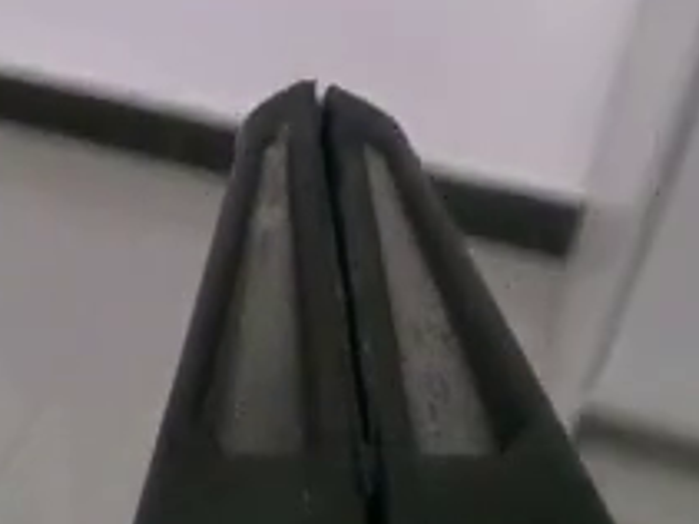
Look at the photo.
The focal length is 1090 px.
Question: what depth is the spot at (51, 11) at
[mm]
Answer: 853 mm

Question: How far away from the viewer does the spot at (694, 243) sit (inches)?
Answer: 21.7 in

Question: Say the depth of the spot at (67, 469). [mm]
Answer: 733 mm

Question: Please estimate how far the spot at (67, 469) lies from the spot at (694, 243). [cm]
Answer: 43.0 cm

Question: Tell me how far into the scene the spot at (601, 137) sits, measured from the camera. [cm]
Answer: 80.2 cm

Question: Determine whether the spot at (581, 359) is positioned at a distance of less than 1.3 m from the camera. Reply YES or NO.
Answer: YES

